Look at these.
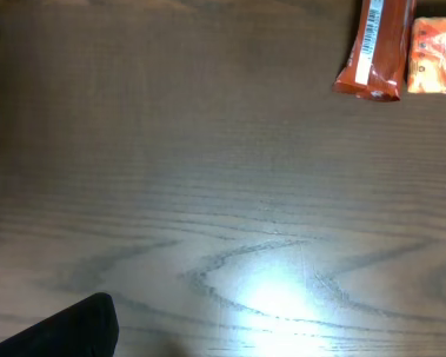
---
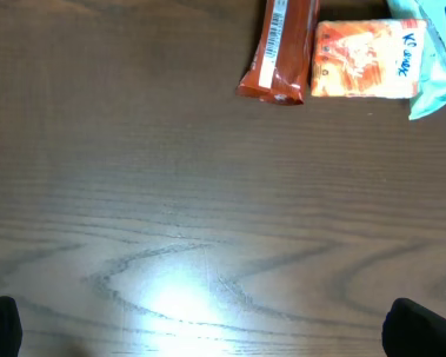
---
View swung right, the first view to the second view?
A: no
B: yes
B: yes
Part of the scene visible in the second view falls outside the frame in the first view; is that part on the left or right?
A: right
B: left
A: right
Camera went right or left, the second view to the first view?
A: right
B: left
B: left
